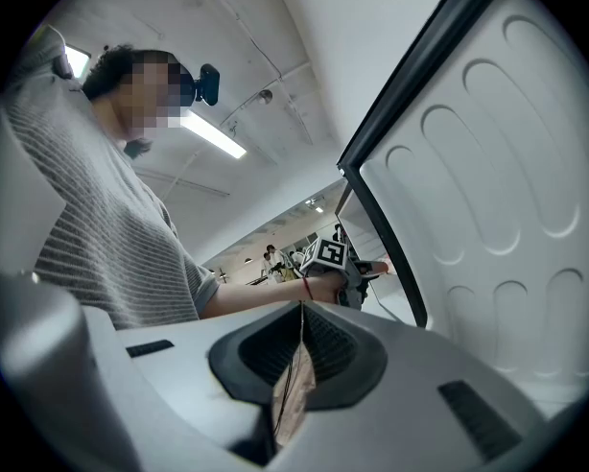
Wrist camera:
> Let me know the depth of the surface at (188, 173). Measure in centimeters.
~226.4 centimeters
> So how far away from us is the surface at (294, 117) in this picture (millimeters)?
~2051 millimeters
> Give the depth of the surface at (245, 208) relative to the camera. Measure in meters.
~3.300 meters
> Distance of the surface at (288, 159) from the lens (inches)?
~116.5 inches
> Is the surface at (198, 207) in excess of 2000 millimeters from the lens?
Yep
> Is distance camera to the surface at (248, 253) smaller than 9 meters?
Yep
